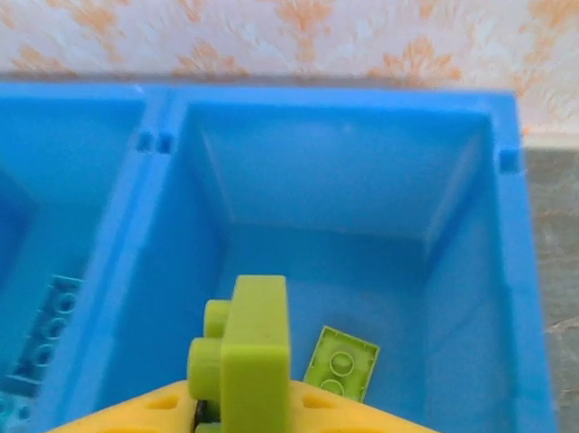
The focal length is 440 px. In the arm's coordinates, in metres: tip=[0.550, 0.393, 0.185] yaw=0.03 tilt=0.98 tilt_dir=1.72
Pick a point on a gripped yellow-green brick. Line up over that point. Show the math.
Gripped yellow-green brick: pixel (252, 385)
Going straight down, the gripper lands at: (241, 400)
Offset right in the image ≈ 0.008 m
Offset up in the image ≈ -0.003 m
Image right, in the arm's axes = (cos(yaw), sin(yaw)) = (cos(0.03), sin(0.03)) = (1.000, 0.030)
Image up, in the arm's axes = (-sin(yaw), cos(yaw)) = (-0.030, 1.000)
Move = offset right × image right + offset up × image up = 0.008 × (1.000, 0.030) + (-0.003) × (-0.030, 1.000) = (0.008, -0.003) m
Goal = tip + move = (0.550, 0.393) + (0.008, -0.003) = (0.558, 0.390) m
Distance to move = √(0.008² + (-0.003)²) = 0.009 m
Lined up already (within 0.02 m)? 0.009 < 0.02, so yes
